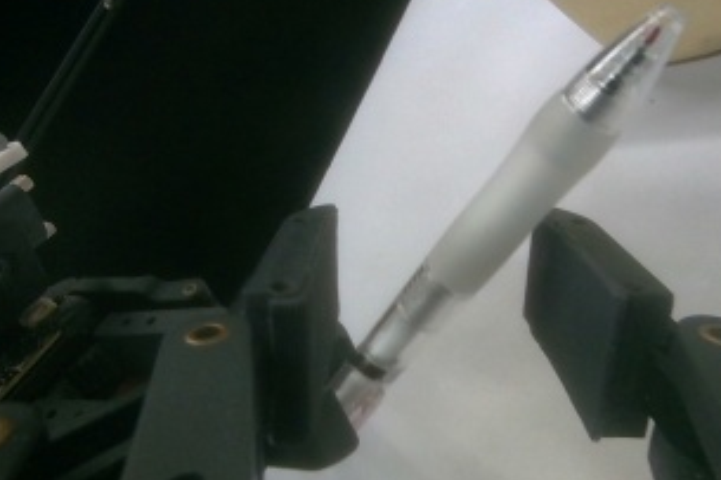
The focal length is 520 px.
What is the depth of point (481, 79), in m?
0.333
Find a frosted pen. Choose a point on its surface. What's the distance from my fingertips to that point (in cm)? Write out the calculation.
Where the fingertips would meet: at (427, 240), depth ≈ 11.2 cm
Frosted pen: at (573, 128), depth ≈ 7.3 cm
Forward = object depth − fingertip depth = 7.3 − 11.2 = -3.9 cm
Right of the fingertips ≈ 1.8 cm
Down from the fingertips ≈ -1.8 cm
Distance = √(forward² + right² + down²) = √((-3.9)² + 1.8² + (-1.8)²) = 4.7 cm
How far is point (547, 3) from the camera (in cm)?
30.8
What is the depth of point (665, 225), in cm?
17.0
